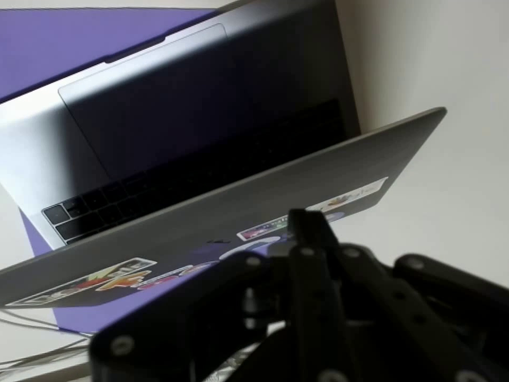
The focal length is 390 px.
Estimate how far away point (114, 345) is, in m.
0.085
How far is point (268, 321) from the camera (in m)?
0.125
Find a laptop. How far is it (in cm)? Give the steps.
Location: (119, 141)
Endpoints: (1, 183), (343, 51)
Apparent span = √((343 − 1)² + (183 − 51)²) = 367 px
Real span ≈ 30.3 cm
Depth = focal length × real span / apparent span = 390 × 30.3 / 367 = 32.2 cm
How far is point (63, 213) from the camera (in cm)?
34.8
